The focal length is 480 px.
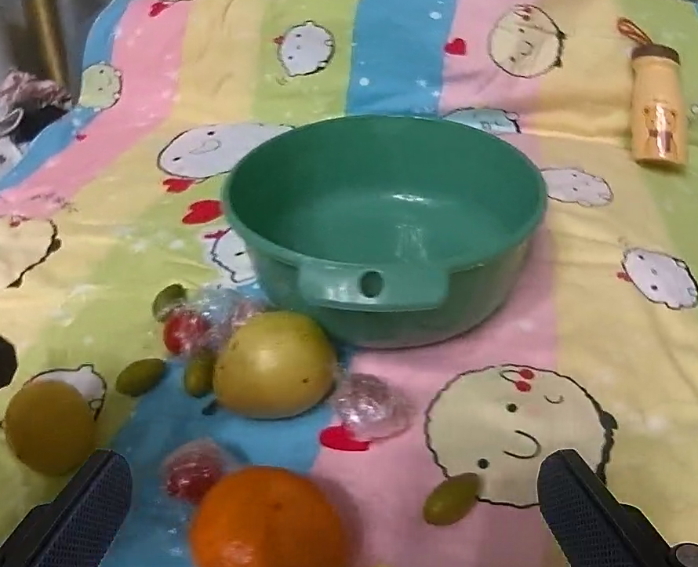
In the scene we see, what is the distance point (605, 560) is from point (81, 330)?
1.162ft

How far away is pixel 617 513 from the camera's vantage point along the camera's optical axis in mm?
75

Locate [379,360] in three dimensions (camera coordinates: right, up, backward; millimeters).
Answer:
(18, -46, -285)

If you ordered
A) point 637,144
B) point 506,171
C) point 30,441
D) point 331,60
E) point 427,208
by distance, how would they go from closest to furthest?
point 30,441 < point 506,171 < point 427,208 < point 637,144 < point 331,60

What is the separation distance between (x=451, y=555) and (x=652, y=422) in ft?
0.470

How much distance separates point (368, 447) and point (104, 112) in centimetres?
65.9

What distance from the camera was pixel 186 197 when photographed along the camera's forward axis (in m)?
0.459

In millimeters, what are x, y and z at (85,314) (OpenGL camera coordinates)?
(-202, -22, -333)

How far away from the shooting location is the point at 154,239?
1.324 ft

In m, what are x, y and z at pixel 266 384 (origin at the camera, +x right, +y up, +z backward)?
(-0.041, -0.050, -0.234)

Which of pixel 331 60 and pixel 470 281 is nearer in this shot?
pixel 470 281

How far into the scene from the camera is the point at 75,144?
0.590 m

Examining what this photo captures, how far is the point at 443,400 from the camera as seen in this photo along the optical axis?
0.260 m

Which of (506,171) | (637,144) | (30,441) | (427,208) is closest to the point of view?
(30,441)

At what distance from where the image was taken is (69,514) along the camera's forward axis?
0.237 ft

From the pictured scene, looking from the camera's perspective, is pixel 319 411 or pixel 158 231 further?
pixel 158 231

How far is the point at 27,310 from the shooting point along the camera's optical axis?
1.122ft

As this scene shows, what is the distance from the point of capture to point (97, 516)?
0.081 meters

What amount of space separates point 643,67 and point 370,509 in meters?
0.536

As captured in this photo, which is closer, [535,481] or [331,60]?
[535,481]

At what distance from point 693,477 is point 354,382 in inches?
7.86

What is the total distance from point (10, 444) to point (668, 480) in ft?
1.183

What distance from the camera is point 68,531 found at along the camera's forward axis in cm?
7.0
